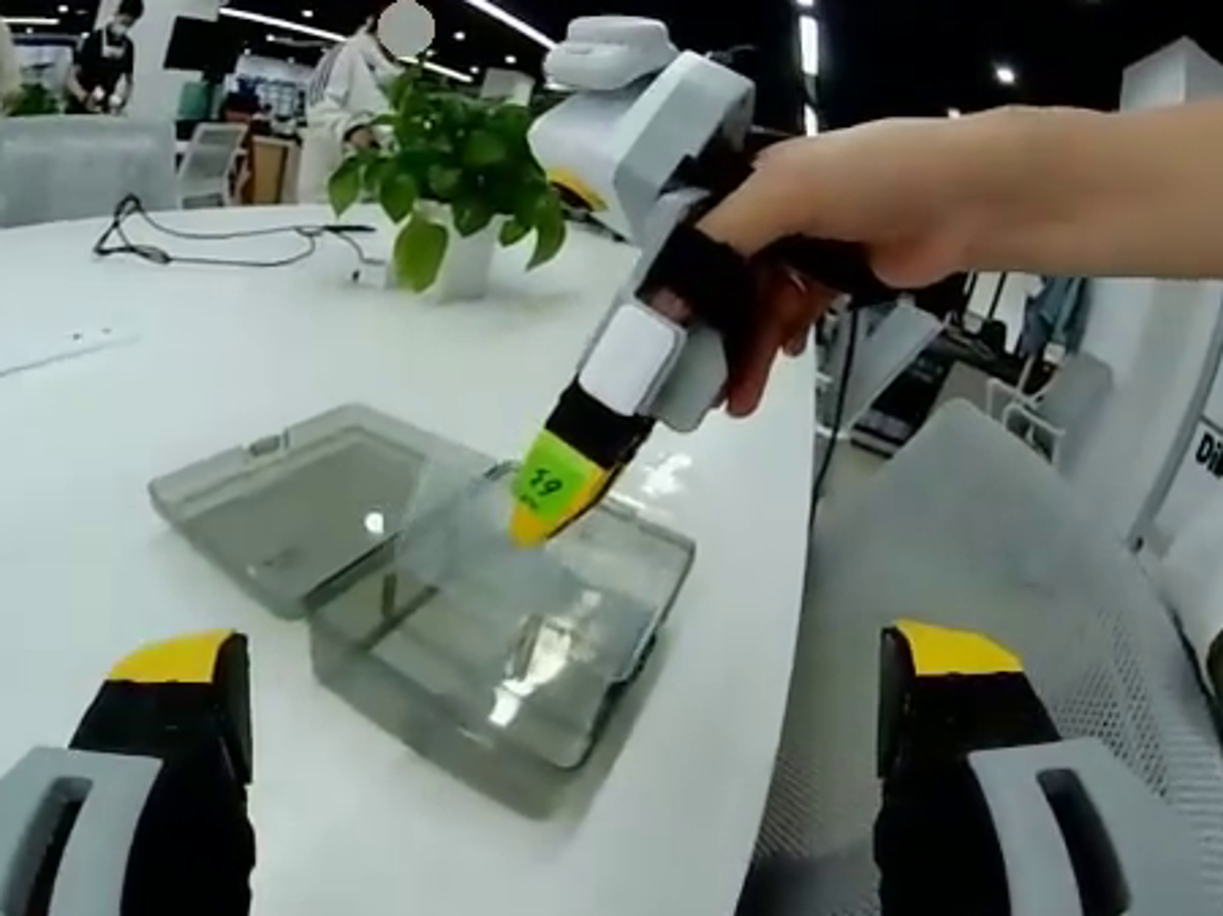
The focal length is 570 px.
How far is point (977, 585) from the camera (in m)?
0.228
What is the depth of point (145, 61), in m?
3.369
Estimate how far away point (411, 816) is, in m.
0.155
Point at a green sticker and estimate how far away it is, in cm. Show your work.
Position in the image: (555, 477)
Opposite edges: (524, 460), (577, 498)
Span in the image = √((577 − 524)² + (498 − 460)²) = 65 px
Physical span ≈ 2.2 cm
Depth = focal length × physical span / span in the image = 570 × 2.2 / 65 = 19.3 cm
